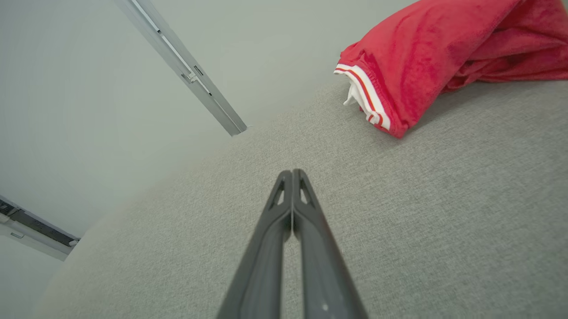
the spot at (266, 245) observed depth - 6.5 centimetres
camera range to the spot at (471, 254) - 13.9 centimetres
the spot at (257, 105) distance from viewpoint - 78.8 centimetres
estimated 3D distance, the spot at (201, 169) to the spot at (257, 105) - 43.1 centimetres
the spot at (173, 204)–the spot at (471, 254) distance - 39.8 centimetres
the spot at (411, 275) or the spot at (201, 169) nearer camera - the spot at (411, 275)
farther object (the spot at (225, 255) | the spot at (173, 204)) - the spot at (173, 204)
